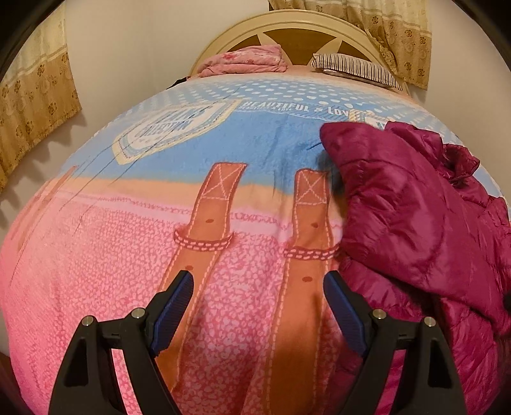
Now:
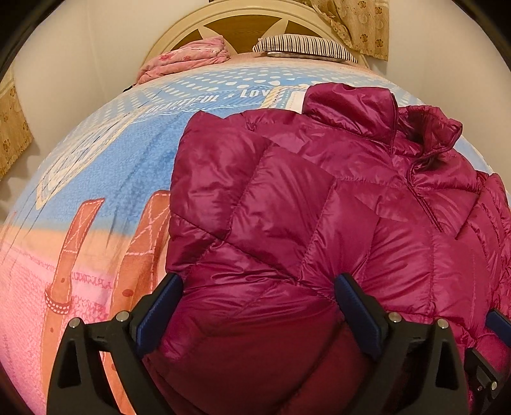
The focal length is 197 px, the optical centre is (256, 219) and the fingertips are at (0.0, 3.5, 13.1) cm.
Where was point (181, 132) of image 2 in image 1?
[300, 131]
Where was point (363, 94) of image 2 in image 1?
[424, 134]
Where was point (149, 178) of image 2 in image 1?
[289, 158]
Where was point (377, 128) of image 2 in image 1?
[430, 158]
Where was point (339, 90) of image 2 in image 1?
[410, 129]
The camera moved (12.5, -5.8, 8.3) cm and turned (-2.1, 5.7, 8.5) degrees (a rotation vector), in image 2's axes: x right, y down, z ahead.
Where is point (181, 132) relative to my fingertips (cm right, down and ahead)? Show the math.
In image 1: (300, 131)
Lens distortion: too large to triangulate
Estimated depth ≈ 24.1 cm
Right of the camera ≈ -10.5 cm
Down from the camera ≈ -12.0 cm
Offset = (right, down, depth) - fingertips = (-10.5, -12.0, 24.1) - (0.0, 3.5, 13.1) = (-10.5, -15.5, 11.0) cm
Between the fingers? no
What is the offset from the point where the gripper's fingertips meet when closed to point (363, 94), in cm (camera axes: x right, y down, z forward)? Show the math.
In image 1: (424, 134)
Lens distortion: too large to triangulate
Estimated depth ≈ 16.1 cm
Right of the camera ≈ 11.9 cm
Down from the camera ≈ -13.9 cm
Offset = (right, down, depth) - fingertips = (11.9, -13.9, 16.1) - (0.0, 3.5, 13.1) = (11.9, -17.4, 3.0) cm
Between the fingers? no
